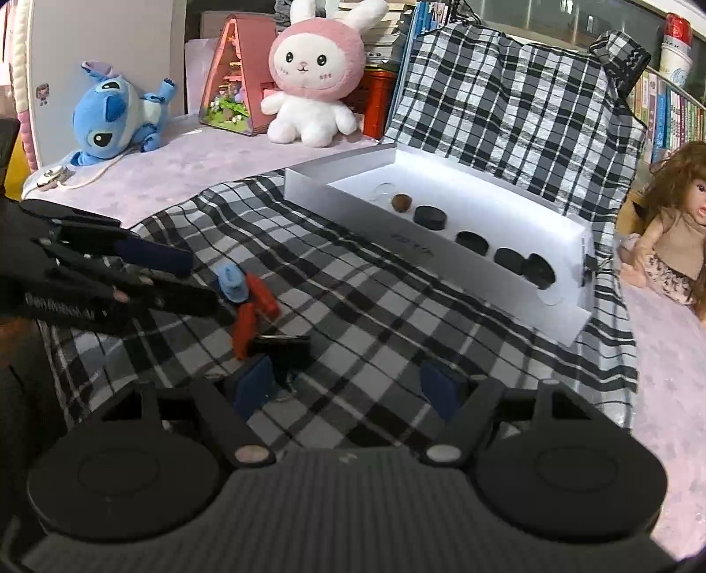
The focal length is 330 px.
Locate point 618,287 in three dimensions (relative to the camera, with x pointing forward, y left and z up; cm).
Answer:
(27.5, -30.0, -0.7)

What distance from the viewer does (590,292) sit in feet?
0.709

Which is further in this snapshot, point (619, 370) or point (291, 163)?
point (291, 163)

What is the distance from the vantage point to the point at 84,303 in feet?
0.345

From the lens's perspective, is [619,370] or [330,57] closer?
[619,370]

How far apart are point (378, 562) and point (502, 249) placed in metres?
0.303

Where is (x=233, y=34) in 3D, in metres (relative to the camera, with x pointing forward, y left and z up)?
(0.479, 0.227, 0.484)

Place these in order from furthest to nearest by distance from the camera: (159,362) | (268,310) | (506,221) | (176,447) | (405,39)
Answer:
(405,39), (506,221), (268,310), (159,362), (176,447)

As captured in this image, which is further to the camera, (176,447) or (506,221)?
(506,221)

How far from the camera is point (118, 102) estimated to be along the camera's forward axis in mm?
387

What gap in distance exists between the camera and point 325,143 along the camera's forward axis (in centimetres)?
52.2

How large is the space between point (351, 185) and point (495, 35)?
0.370 m

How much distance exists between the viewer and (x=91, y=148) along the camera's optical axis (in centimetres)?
39.6

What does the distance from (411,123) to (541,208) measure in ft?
0.805

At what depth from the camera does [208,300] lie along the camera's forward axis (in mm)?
178

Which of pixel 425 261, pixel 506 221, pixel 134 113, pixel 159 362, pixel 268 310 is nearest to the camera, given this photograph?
pixel 159 362

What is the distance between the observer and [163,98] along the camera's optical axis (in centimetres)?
47.3

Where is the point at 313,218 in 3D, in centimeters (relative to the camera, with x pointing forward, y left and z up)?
(31.0, 3.5, 6.0)

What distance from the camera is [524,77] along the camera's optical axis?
0.383 m

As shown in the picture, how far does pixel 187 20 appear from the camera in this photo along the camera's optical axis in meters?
0.486

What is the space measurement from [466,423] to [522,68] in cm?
53.6

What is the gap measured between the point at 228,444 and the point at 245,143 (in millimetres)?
540

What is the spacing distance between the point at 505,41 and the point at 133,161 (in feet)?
2.090
